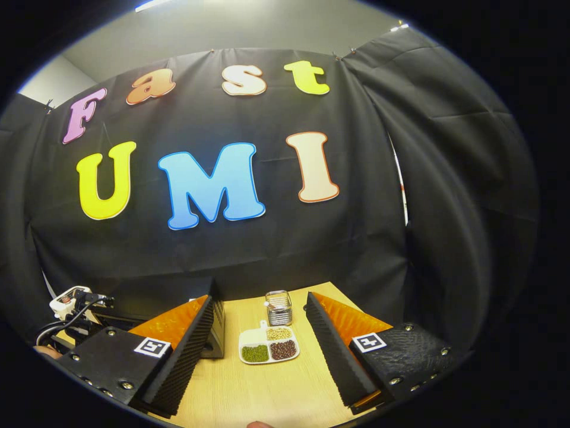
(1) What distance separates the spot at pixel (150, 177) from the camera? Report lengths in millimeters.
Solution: approximately 510mm
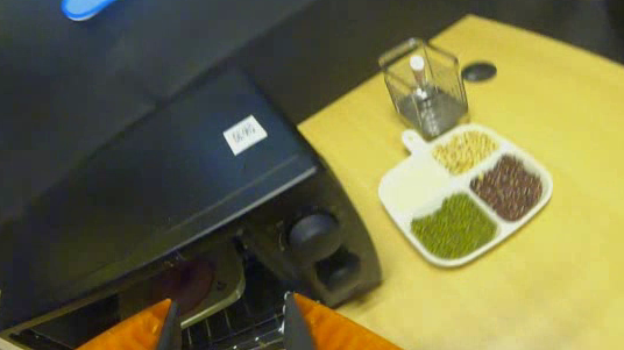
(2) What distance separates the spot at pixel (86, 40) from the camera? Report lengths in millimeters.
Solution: approximately 379mm
